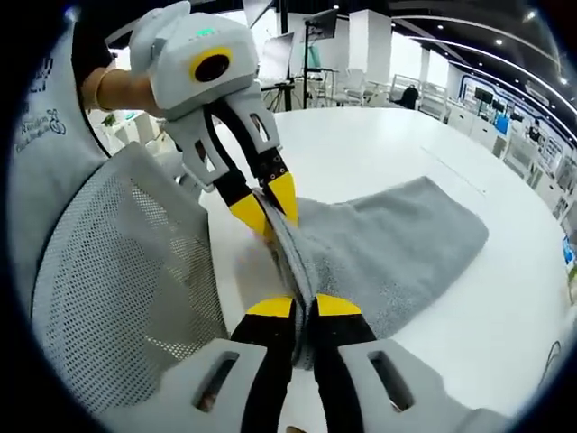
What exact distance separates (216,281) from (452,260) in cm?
30.3

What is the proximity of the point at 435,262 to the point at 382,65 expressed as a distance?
4795 millimetres

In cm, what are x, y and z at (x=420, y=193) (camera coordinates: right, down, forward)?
(21.2, -3.0, 28.2)

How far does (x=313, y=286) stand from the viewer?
0.116 metres

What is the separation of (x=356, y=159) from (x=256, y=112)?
0.993 feet

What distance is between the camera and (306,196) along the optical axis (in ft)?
0.999

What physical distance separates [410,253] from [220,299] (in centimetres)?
22.9

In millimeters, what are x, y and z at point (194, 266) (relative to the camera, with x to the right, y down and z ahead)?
(-125, 67, 198)

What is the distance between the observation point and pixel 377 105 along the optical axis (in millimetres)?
2937

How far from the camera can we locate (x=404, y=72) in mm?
3581

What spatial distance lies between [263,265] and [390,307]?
150mm

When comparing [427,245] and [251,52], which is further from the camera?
[427,245]

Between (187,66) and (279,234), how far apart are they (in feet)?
0.423

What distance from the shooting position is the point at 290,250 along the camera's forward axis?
0.131 m

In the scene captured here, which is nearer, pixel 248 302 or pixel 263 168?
pixel 263 168

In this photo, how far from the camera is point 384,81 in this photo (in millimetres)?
3375

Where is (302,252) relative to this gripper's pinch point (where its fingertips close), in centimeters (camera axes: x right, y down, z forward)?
(-0.8, -2.6, 0.5)

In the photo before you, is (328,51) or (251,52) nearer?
(251,52)

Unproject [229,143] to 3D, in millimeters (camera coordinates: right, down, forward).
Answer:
(-190, -185, 483)

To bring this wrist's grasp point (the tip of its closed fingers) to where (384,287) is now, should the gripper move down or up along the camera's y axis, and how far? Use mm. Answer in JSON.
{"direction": "down", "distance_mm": 25}

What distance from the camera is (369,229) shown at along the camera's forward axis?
23.1 centimetres

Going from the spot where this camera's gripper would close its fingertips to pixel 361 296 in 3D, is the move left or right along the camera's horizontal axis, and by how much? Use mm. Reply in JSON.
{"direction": "right", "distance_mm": 53}

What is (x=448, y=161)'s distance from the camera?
41.8 cm

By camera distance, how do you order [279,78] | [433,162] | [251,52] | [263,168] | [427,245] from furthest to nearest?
[279,78] → [433,162] → [427,245] → [263,168] → [251,52]

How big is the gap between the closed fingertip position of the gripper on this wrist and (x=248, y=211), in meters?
0.075

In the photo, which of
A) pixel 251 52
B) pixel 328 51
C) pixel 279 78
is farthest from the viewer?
pixel 328 51

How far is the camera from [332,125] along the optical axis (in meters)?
0.565
